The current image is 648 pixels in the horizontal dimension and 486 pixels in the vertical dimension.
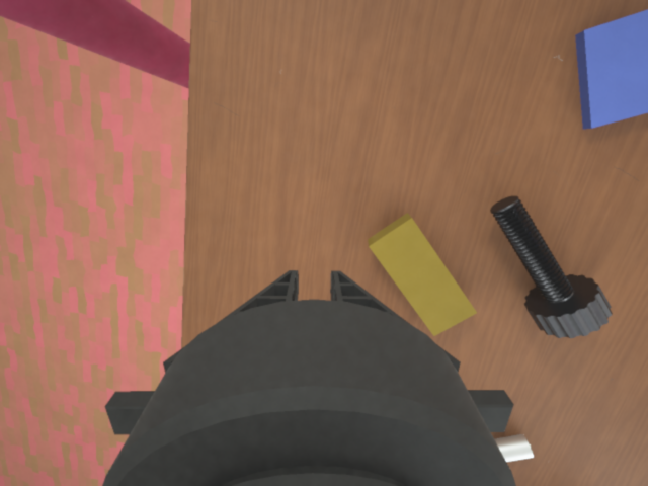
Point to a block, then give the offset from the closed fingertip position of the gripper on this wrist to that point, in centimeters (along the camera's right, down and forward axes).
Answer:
[420, 274], offset (7.9, 0.5, 8.1)

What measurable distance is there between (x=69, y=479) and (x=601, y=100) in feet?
8.112

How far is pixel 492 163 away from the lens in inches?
9.24

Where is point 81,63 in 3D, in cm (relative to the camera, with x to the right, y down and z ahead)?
(-81.9, -60.7, 105.8)

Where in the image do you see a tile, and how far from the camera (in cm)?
(614, 70), 20.4 cm

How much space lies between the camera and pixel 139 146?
1117mm

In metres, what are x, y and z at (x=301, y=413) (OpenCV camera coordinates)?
(-0.003, 0.026, 0.047)

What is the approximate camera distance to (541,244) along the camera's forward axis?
215mm

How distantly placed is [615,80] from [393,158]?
0.148 metres

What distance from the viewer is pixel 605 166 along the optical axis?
0.228m

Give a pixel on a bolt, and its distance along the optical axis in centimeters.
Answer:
[558,297], 22.4 centimeters

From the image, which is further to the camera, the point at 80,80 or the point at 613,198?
the point at 80,80

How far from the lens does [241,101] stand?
240mm

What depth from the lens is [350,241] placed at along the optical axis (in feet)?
0.860

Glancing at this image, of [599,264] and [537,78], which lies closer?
[537,78]

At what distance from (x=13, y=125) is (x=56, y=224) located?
0.375 m

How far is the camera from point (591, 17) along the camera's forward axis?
0.205 meters

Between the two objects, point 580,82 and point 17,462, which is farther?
point 17,462

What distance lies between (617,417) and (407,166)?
297 millimetres

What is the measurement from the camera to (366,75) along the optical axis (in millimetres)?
227
